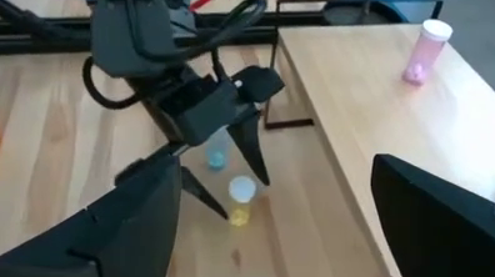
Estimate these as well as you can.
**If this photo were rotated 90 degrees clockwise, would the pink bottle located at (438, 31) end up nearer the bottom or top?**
bottom

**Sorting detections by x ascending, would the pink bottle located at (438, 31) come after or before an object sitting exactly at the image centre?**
after

